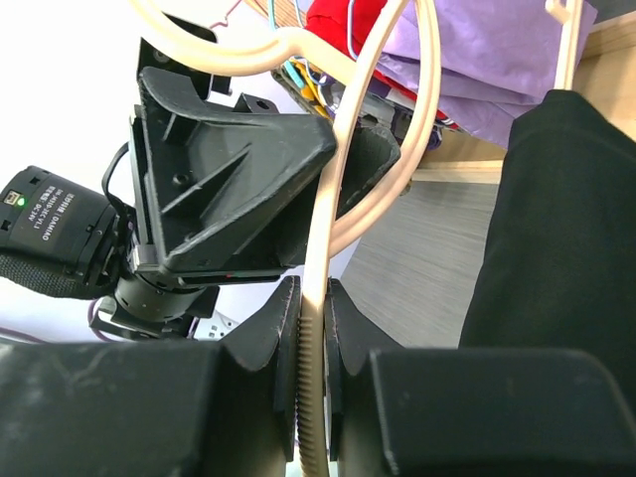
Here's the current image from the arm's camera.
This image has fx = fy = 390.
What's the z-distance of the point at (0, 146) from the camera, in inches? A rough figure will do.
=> 27 in
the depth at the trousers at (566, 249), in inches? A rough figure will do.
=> 6 in
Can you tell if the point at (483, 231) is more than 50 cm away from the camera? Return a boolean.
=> True
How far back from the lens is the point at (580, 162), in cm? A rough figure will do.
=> 17 cm
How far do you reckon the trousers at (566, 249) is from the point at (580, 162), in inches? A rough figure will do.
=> 2 in
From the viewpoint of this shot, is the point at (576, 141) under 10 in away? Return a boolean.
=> True
